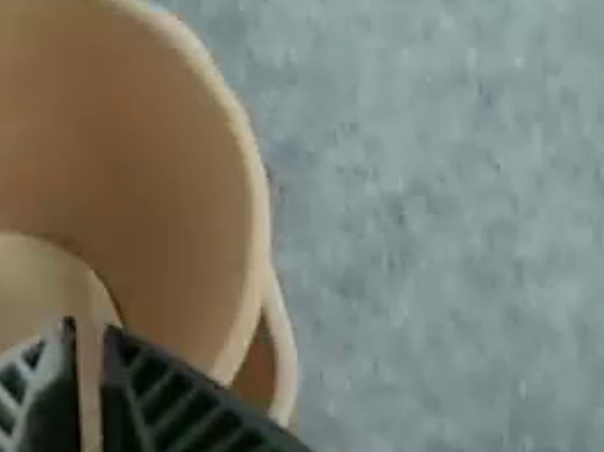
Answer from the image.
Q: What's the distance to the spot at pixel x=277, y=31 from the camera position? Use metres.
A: 0.354 m.
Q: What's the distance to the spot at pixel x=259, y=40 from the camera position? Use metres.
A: 0.351 m.
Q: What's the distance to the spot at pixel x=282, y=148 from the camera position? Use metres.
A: 0.336 m.
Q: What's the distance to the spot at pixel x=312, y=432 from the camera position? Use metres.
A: 0.300 m.
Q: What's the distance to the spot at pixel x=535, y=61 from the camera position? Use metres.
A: 0.370 m.
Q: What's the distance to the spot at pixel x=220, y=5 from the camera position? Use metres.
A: 0.355 m.
